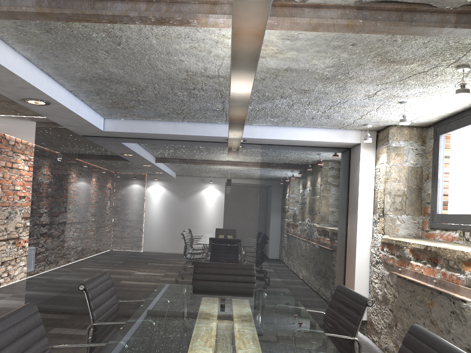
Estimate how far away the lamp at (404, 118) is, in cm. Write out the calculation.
Endpoints: (404, 100), (404, 125)
Real size ≈ 19.2 cm
Size in pixels = 125 − 100 = 25 px
Focal length ≈ 460 px
Depth = focal length × real size ÷ size in pixels = 460 × 19.2 ÷ 25 = 353.3 cm
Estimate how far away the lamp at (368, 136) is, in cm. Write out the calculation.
Endpoints: (367, 124), (367, 143)
Real size ≈ 18.6 cm
Size in pixels = 143 − 124 = 19 px
Depth = focal length × real size ÷ size in pixels = 460 × 18.6 ÷ 19 = 450.3 cm
